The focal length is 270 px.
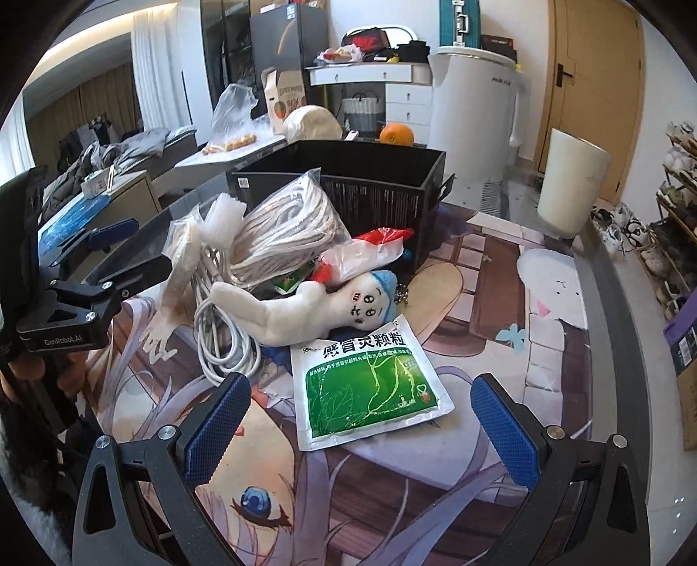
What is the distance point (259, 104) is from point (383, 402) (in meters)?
1.506

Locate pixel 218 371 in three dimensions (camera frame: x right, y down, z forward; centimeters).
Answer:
(-9.2, 4.5, 14.9)

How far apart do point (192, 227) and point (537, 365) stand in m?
0.254

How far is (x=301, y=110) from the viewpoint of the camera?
0.449 metres

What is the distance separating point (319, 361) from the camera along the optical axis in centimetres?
14.8

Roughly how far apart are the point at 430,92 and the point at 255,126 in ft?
3.984

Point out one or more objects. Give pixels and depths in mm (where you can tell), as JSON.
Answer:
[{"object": "blue cap", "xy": [386, 287], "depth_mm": 159}, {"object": "red-and-clear packet", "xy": [374, 248]}, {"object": "loose white cable", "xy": [221, 344]}, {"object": "white cylinder bin", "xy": [570, 182], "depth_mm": 213}, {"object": "green-and-white sachet", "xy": [366, 387], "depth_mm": 135}]

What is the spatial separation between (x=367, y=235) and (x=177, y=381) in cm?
16.5

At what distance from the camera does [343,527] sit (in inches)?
3.73

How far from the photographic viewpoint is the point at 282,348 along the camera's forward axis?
6.62 inches

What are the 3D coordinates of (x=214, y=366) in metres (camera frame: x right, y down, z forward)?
(-0.096, 0.042, 0.151)

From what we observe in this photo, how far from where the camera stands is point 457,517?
9.4cm

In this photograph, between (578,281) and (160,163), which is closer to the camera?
(578,281)

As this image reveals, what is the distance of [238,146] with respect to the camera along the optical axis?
957 mm

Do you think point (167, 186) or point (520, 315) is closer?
point (520, 315)

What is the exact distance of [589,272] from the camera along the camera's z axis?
21.7 centimetres

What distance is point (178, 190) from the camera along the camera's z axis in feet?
4.742

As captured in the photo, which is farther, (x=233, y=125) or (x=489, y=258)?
(x=233, y=125)
